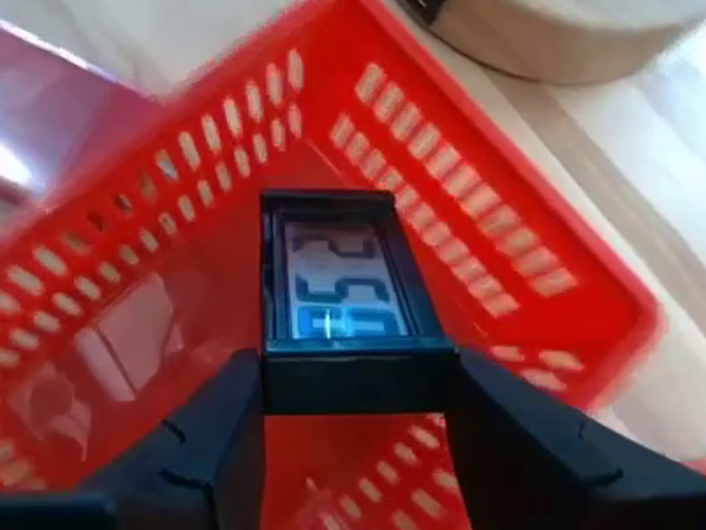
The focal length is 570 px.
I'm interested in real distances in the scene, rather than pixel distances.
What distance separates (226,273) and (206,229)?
0.048 ft

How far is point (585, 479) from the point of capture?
2.43 inches

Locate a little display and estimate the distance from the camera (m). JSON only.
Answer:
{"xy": [335, 289], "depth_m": 0.112}

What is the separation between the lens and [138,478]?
0.059m

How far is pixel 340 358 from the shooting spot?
0.095 meters

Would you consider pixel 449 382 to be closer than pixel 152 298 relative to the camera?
Yes

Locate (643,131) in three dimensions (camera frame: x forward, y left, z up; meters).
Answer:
(0.209, -0.102, 0.047)

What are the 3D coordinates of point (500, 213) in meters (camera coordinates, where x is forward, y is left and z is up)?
(0.147, -0.037, 0.013)

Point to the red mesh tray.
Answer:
(493, 254)

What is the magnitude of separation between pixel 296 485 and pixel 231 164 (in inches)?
3.68

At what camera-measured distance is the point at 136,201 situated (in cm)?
13.7

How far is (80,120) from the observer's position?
0.482 ft

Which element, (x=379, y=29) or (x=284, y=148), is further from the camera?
(x=284, y=148)

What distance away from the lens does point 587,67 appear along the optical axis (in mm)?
197

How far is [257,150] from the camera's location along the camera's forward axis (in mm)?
164

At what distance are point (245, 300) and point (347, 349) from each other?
81mm

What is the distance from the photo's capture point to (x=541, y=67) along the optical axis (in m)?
0.199

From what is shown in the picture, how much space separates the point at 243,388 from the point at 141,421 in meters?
0.091

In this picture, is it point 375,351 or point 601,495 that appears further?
point 375,351
